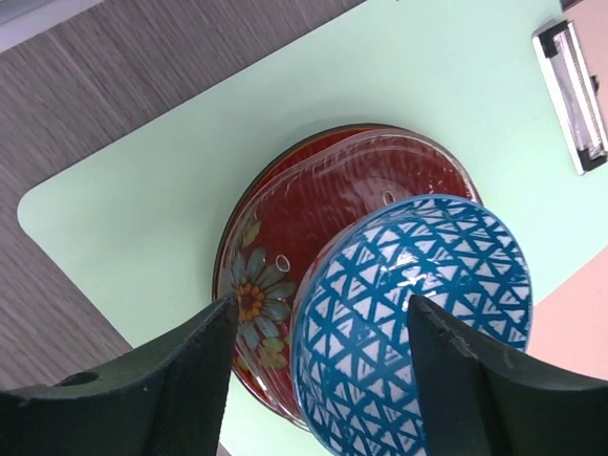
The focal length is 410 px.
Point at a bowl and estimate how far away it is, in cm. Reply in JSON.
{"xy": [346, 343], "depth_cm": 20.5}
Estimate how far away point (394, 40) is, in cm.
21.3
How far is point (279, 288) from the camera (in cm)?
19.9
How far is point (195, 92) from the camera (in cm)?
18.2
